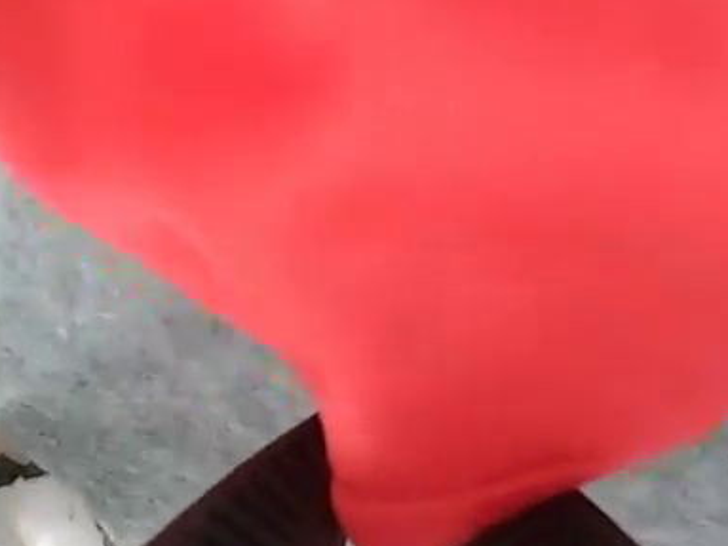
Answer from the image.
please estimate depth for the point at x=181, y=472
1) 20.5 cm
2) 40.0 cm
1
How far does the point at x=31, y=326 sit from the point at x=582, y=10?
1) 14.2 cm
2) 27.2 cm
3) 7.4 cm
1
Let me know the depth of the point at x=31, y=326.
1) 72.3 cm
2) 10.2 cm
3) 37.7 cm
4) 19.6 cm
4
